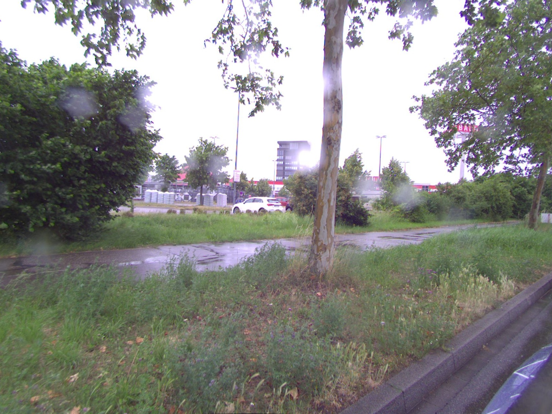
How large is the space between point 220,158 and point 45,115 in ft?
93.6

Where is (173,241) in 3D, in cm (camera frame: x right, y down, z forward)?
(-317, 103, 1029)

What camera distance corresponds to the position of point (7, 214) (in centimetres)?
784

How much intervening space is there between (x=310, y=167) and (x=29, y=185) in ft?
44.5

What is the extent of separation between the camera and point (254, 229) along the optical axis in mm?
12944

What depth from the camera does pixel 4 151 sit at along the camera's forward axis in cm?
735

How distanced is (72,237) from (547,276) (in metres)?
10.5

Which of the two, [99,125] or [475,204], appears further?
[475,204]

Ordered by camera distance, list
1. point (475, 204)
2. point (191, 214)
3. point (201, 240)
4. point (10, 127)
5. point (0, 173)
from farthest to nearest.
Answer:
point (475, 204), point (191, 214), point (201, 240), point (0, 173), point (10, 127)

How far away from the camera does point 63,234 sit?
8531 mm

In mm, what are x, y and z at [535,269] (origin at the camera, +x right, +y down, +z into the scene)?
(5347, 1240, 7542)

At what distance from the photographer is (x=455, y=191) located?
1187 inches

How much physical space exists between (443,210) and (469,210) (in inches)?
223

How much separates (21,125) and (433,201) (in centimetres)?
2645

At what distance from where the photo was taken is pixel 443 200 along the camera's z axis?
27.3 m

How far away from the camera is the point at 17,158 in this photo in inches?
292

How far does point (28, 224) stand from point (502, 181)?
4445cm

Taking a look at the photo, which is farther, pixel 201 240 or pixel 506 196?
pixel 506 196

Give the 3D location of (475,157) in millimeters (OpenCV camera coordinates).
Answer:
(9099, -2197, 16463)

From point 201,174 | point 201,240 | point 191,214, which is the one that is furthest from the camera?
point 201,174

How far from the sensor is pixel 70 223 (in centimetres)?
785

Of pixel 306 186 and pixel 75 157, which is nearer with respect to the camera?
pixel 75 157

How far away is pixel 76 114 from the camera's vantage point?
8589 millimetres
